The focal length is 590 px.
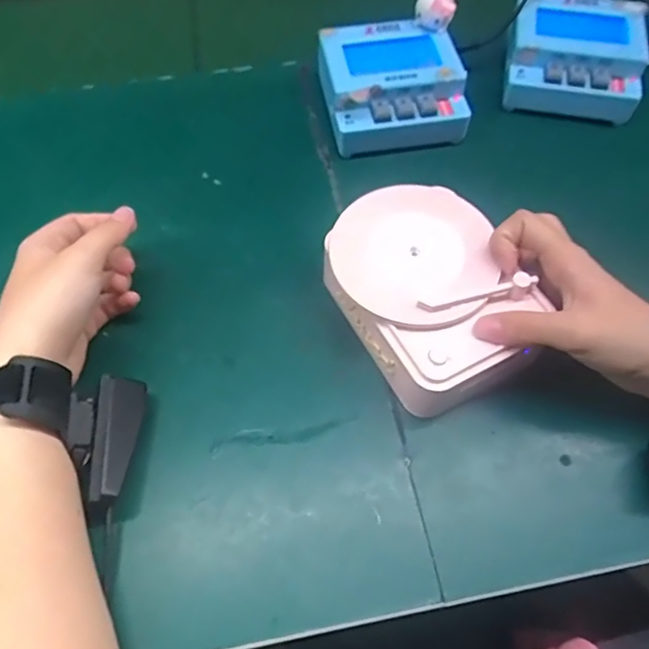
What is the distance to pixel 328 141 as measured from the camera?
1.519ft

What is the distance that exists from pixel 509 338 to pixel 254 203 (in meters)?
0.21

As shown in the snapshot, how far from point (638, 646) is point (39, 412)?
0.41m

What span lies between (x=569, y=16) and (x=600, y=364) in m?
0.32

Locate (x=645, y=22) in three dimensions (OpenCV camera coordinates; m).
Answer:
(0.256, -0.241, 0.466)

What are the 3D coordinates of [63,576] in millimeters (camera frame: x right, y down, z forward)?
(-120, 116, 270)

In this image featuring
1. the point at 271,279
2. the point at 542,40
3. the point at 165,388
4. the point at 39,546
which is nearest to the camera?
the point at 39,546

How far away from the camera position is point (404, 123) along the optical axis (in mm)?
436

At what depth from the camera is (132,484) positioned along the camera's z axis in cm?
33.2

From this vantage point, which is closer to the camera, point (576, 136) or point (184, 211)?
point (184, 211)

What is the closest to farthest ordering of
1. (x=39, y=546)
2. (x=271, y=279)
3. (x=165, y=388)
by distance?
(x=39, y=546) → (x=165, y=388) → (x=271, y=279)

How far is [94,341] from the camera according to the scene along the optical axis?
1.237 feet

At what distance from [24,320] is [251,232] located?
169mm

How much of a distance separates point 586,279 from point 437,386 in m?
0.10

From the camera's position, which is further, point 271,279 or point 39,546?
point 271,279

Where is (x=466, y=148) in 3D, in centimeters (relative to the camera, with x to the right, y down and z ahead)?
(11.3, -14.0, 46.6)

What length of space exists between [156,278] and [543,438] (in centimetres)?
27.0

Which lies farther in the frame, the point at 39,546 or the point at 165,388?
the point at 165,388

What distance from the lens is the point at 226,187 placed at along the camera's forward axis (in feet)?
1.44

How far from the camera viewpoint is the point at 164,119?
0.47 m

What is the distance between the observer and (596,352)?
0.30 metres

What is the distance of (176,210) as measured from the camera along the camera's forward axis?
0.43 m

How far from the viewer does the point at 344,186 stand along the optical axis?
1.462 ft
